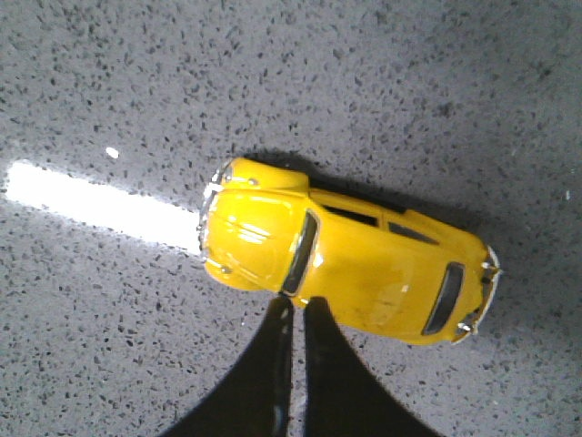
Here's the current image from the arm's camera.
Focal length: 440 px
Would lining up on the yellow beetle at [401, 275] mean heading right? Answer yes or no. Yes.
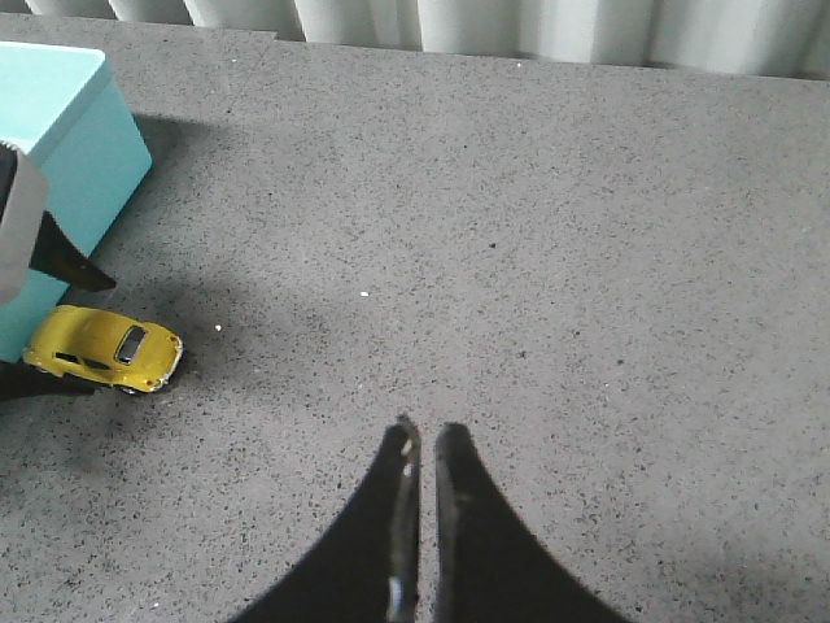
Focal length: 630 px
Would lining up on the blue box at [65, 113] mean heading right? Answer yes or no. No.
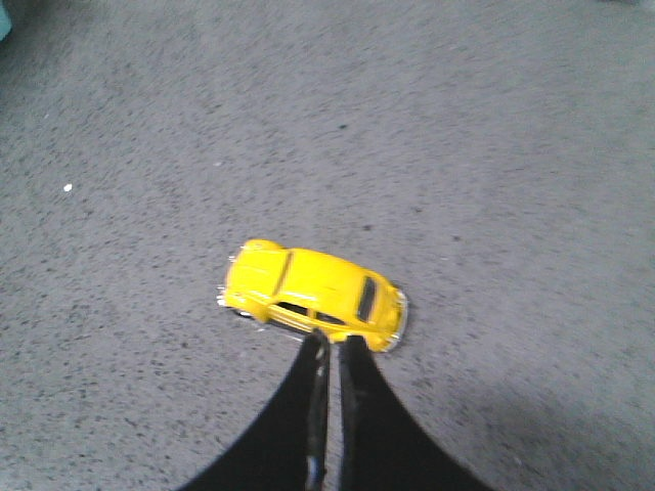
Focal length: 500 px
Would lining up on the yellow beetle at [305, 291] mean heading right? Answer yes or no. No.
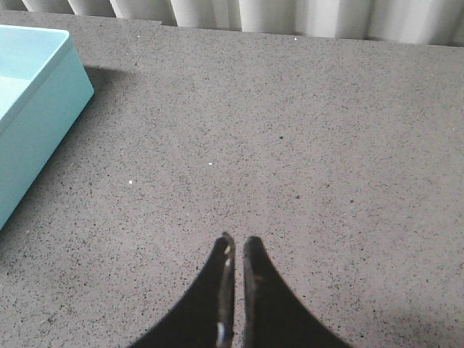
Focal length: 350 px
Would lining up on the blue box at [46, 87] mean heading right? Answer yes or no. No.
